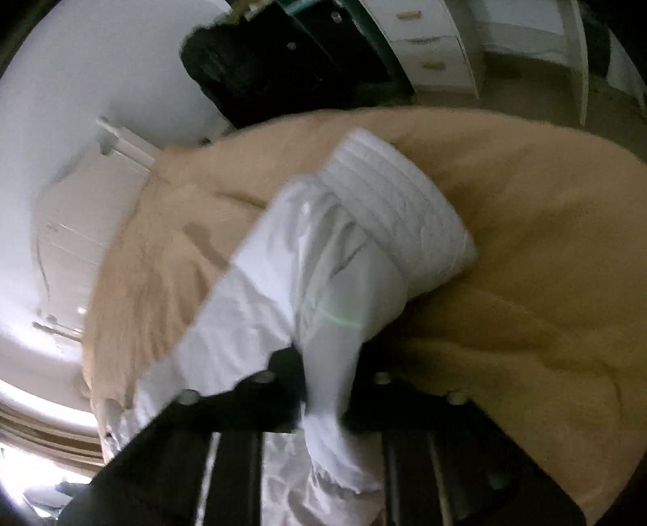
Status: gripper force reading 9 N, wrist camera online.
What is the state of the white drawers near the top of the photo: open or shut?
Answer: The white drawers are shut.
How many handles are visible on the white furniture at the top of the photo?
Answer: Two handles are visible on the white furniture.
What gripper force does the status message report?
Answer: The status message reports a gripper force of 9 N.
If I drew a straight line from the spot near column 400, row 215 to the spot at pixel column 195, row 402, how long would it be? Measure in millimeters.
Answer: 109
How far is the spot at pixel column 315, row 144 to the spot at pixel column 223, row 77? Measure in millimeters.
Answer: 1118
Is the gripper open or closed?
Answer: Closed on white fabric
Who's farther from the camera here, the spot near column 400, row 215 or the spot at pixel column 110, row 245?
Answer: spot at pixel column 110, row 245
